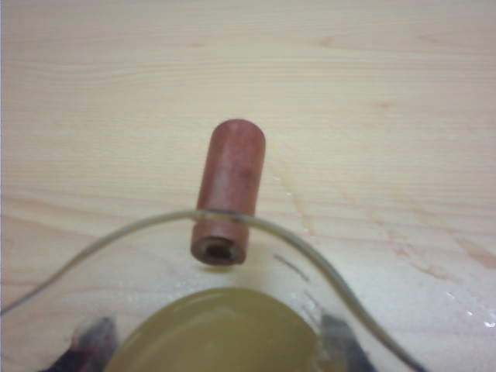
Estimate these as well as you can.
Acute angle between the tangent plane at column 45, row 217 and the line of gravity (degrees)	90
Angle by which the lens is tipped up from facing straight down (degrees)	44
